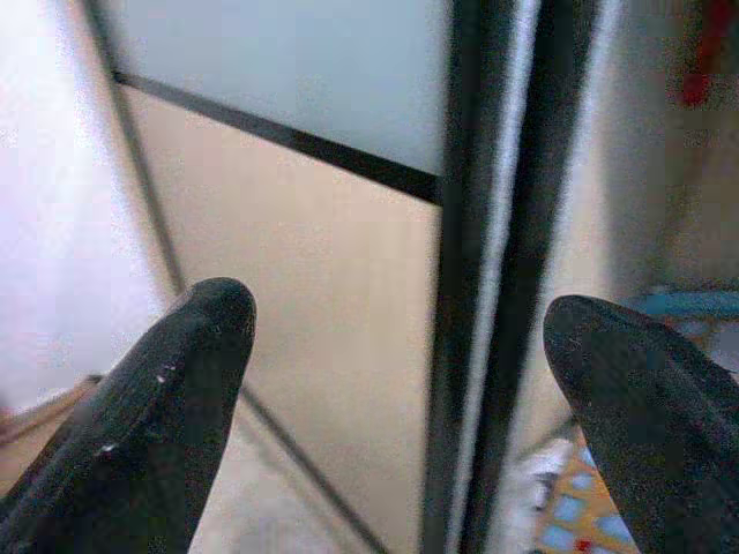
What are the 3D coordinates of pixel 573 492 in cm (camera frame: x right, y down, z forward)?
(23.5, 25.2, 54.9)

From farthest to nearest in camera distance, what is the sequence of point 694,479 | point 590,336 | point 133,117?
point 133,117
point 590,336
point 694,479

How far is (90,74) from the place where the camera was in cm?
82.8

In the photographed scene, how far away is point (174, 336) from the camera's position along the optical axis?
0.236 feet

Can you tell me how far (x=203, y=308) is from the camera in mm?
81

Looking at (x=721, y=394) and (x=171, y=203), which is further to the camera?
(x=171, y=203)

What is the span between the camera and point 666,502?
66 mm

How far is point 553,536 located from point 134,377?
1.941 ft

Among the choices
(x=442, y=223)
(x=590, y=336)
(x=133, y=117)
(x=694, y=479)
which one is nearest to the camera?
(x=694, y=479)

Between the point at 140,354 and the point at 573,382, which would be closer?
the point at 140,354

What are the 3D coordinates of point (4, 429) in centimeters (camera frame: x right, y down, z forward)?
(-72.5, 29.7, 91.7)

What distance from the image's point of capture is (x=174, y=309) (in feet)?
0.269

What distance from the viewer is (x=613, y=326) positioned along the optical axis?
0.081 metres

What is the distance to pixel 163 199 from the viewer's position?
0.862m

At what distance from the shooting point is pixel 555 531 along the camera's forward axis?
0.530 meters

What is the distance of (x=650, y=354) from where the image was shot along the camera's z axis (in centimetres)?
7.1

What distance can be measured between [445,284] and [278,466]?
75.1 cm

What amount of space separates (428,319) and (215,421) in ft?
1.048

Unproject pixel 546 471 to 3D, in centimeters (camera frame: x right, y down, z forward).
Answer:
(21.5, 24.0, 58.0)

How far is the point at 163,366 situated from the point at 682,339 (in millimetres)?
79

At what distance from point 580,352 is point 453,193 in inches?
8.95

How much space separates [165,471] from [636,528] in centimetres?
7.1

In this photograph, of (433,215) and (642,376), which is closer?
(642,376)
